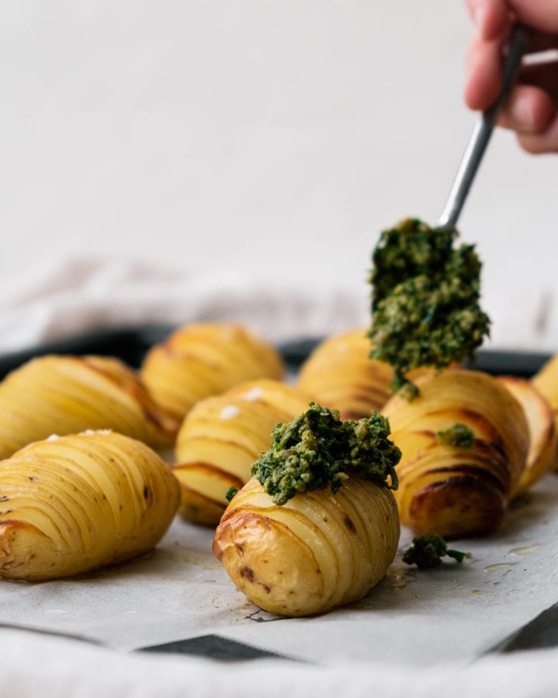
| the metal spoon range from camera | 47 cm |
